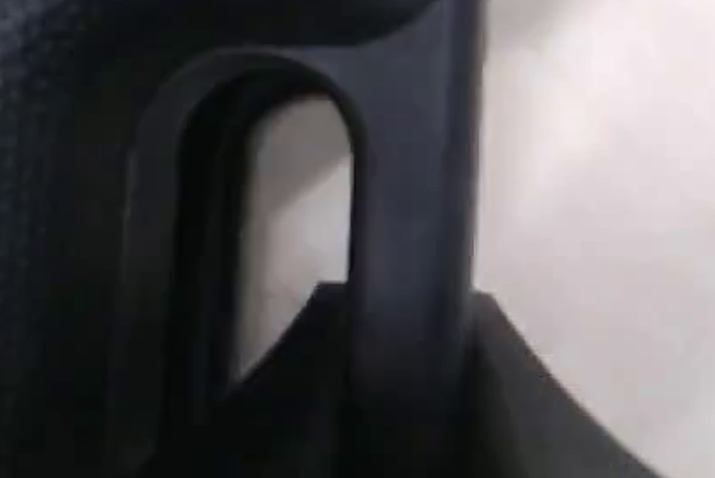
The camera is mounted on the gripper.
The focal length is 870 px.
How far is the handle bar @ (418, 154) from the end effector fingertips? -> Roughly 39 millimetres
